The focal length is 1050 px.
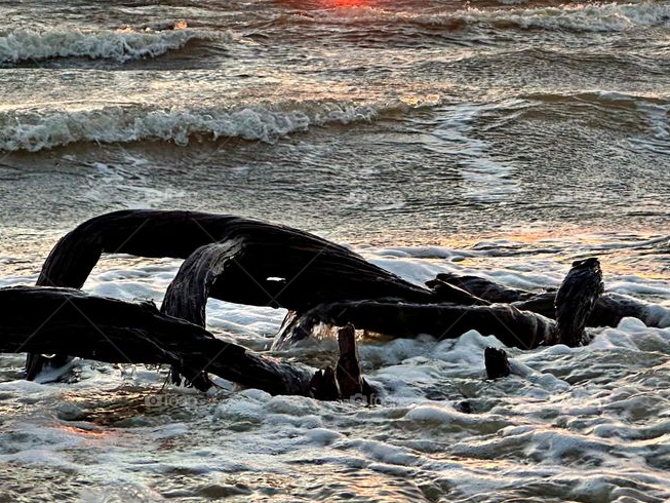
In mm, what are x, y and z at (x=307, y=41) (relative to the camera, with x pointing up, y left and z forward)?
(4421, 583, 22250)

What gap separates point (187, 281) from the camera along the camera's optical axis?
4266mm

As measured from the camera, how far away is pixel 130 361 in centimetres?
399

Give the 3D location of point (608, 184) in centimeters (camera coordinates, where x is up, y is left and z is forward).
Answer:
(66, -271, 1036)

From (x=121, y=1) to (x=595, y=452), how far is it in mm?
32824

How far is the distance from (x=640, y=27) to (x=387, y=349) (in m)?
25.1

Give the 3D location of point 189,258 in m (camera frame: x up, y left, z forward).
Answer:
(-0.03, 0.61, 4.42)

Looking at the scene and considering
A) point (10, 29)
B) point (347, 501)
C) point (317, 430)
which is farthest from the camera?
point (10, 29)

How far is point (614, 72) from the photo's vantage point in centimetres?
1771

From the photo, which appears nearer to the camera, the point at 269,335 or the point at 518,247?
the point at 269,335

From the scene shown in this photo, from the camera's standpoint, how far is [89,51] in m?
21.6

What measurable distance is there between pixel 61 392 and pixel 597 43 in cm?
2152

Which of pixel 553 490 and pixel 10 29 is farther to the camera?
pixel 10 29

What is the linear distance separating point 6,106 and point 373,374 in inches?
399

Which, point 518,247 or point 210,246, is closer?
point 210,246

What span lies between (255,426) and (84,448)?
63cm

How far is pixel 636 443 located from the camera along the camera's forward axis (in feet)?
12.1

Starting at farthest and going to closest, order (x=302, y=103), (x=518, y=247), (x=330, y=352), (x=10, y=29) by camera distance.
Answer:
1. (x=10, y=29)
2. (x=302, y=103)
3. (x=518, y=247)
4. (x=330, y=352)

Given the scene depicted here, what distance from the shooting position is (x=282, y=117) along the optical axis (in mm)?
13051

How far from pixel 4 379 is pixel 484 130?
9.21m

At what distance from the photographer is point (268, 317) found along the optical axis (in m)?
5.76

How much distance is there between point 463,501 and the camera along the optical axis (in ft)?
10.6

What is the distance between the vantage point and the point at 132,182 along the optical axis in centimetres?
1078
